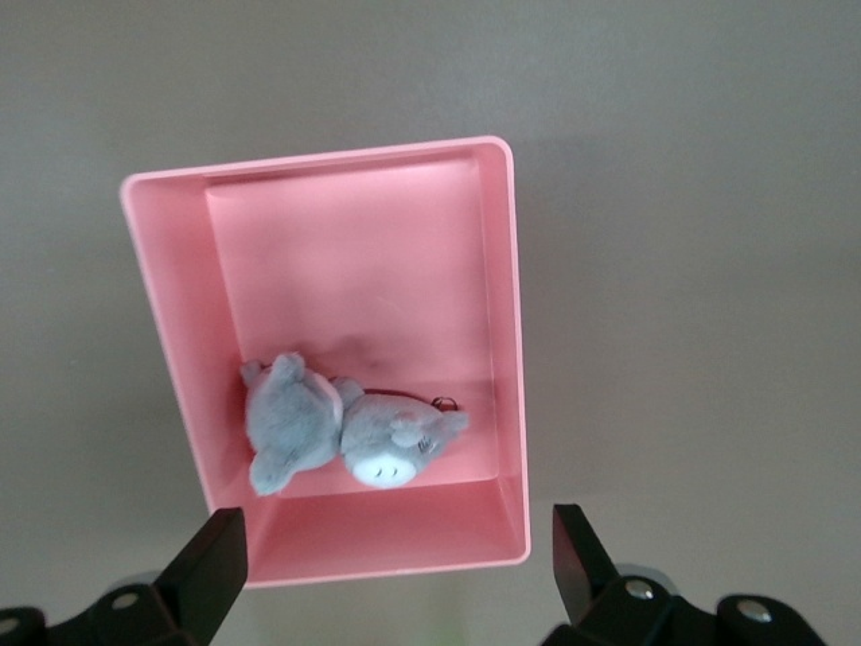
**Question:** hand lined up w/ the white snout to within 4.2cm?
**Answer:** No.

**Question:** State the gripper-frame displacement from the fingertips to the pink bin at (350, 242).
**Answer:** Left 5.4cm, up 9.6cm, forward 27.4cm.

**Question:** How far should I advance the hand so its fingertips are level with the white snout?
**Answer:** ~23.6cm.

